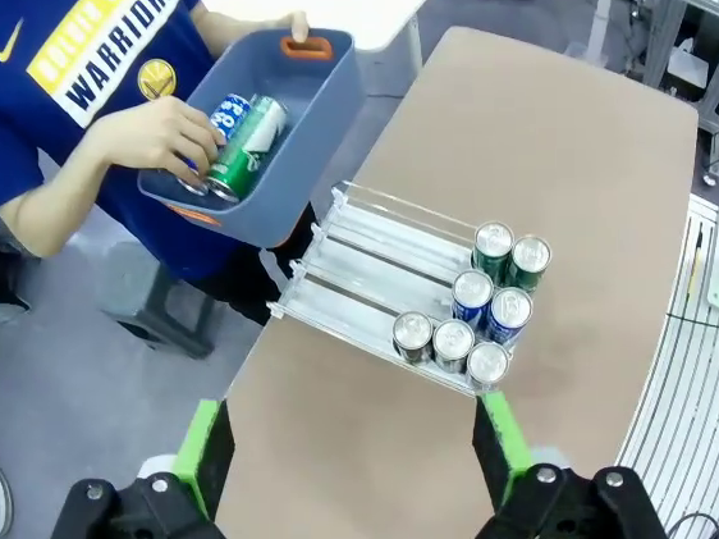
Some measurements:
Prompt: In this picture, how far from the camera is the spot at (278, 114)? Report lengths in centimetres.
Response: roughly 55.3 centimetres

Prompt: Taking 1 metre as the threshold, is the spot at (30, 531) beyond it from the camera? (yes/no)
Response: yes

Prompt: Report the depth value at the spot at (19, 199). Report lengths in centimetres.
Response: roughly 46.6 centimetres

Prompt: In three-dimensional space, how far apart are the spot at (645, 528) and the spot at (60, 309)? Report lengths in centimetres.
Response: roughly 243.5 centimetres

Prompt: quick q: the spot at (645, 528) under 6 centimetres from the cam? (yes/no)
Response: no

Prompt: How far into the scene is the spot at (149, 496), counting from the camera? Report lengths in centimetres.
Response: roughly 9.7 centimetres

